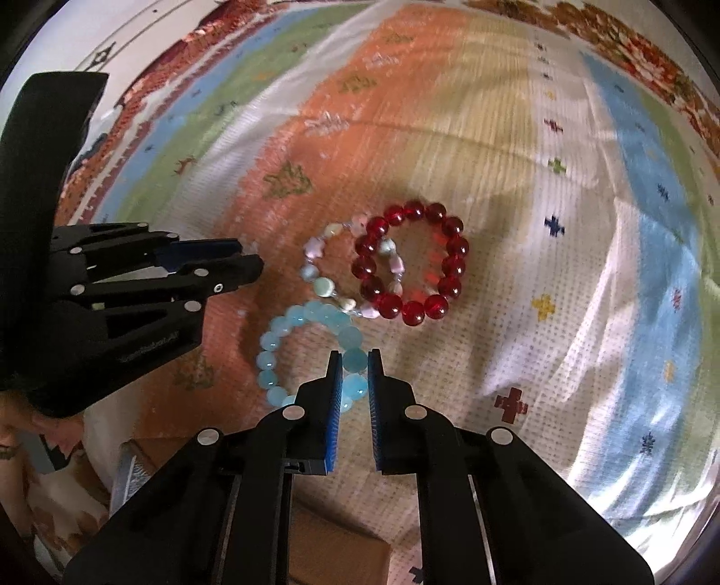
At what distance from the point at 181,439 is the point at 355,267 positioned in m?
0.168

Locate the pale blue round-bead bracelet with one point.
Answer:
[284,330]

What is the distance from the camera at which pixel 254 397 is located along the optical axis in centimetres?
14.8

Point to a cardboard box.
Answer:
(337,553)

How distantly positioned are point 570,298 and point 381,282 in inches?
4.53

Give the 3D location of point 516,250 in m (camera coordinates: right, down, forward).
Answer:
(0.094, -0.027, 0.144)

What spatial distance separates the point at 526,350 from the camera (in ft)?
0.422

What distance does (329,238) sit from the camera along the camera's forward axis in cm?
16.8

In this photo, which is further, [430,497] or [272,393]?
[272,393]

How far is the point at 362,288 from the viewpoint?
0.486 ft

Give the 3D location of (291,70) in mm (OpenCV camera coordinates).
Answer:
(-81, -270, 244)

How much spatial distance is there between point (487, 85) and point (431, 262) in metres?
0.204

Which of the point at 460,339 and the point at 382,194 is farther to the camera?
the point at 382,194

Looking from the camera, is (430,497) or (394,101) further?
(394,101)

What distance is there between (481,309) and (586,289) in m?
0.075

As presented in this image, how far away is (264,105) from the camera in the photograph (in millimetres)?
227

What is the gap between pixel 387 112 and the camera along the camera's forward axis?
19.4 cm

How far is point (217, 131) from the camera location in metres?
0.227

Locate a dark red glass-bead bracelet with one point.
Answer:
(411, 260)

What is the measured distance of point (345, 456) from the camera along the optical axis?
0.130 metres
